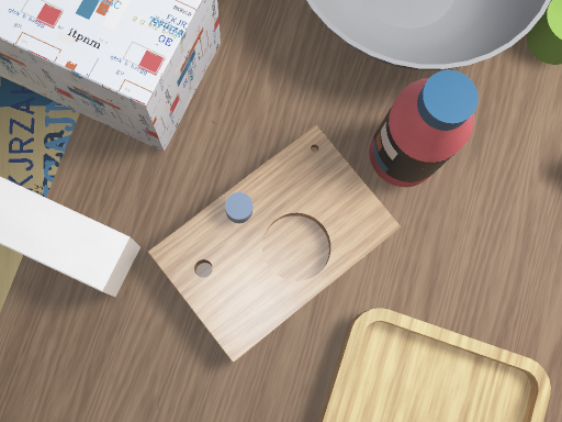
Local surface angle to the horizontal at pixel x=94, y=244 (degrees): 0°
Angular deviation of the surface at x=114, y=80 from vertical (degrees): 90°
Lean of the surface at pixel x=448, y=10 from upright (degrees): 84°
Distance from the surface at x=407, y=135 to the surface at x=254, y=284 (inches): 5 inches
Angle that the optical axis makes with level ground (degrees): 79°
